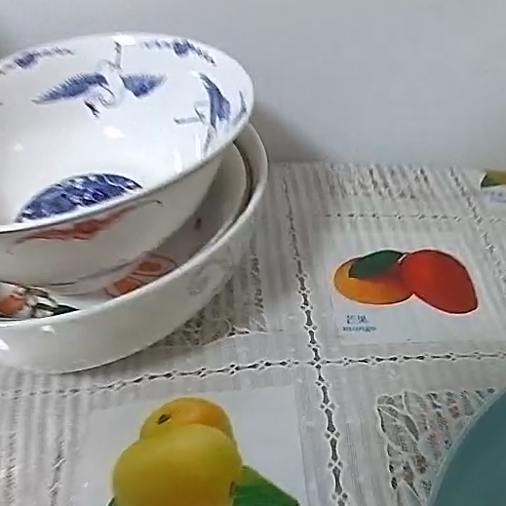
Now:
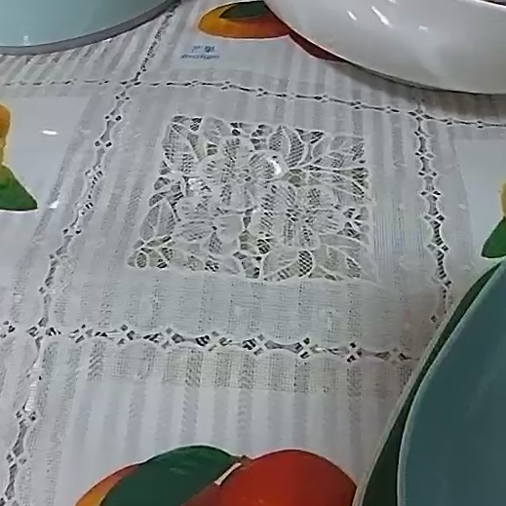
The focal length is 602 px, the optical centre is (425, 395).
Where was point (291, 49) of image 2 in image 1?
out of view
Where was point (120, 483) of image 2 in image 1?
out of view
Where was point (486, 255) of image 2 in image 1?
out of view
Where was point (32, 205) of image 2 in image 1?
out of view
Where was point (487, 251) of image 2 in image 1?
out of view
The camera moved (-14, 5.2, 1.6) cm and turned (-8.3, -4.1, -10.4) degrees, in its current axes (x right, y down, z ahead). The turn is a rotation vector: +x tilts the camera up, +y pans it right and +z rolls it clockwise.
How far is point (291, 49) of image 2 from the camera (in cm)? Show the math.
Same point in image 1: out of view, so can't triangulate
Depth by eye ≈ 23.3 cm
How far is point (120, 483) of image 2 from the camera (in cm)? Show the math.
Same point in image 1: out of view, so can't triangulate
Depth by eye ≈ 14.4 cm
